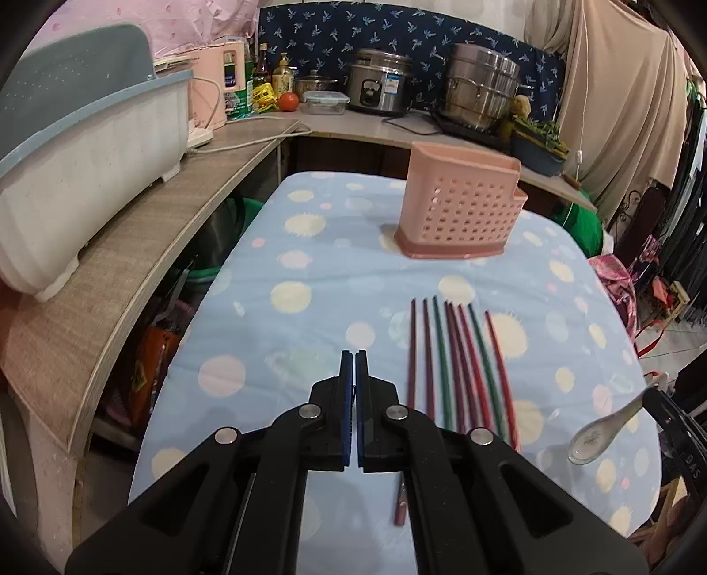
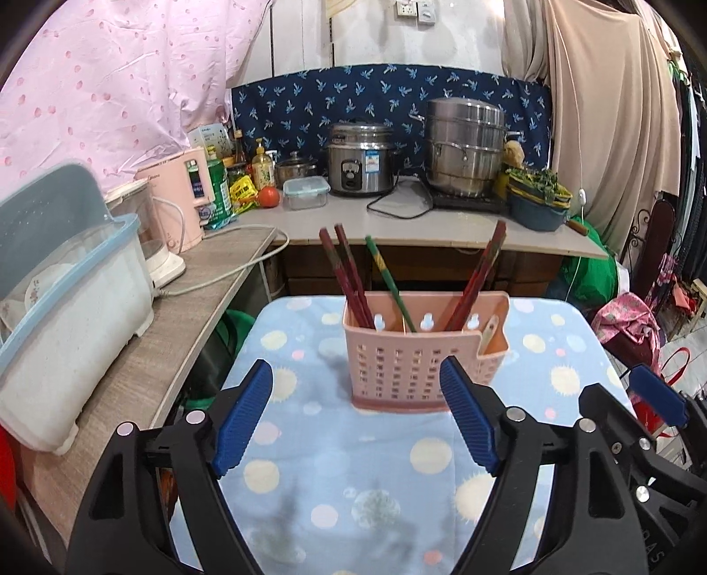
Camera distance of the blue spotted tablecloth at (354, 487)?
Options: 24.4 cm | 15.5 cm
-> 24.4 cm
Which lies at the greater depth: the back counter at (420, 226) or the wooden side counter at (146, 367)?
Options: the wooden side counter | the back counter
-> the back counter
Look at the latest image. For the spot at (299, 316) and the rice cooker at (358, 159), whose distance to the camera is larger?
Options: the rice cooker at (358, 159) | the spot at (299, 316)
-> the rice cooker at (358, 159)
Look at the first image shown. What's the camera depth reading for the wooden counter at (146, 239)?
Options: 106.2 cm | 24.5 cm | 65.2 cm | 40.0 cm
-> 24.5 cm
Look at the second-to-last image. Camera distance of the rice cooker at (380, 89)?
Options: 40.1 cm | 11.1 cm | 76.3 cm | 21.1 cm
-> 76.3 cm
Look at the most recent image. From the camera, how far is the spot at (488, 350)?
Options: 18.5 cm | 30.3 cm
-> 30.3 cm
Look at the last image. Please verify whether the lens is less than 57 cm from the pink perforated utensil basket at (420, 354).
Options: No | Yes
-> Yes
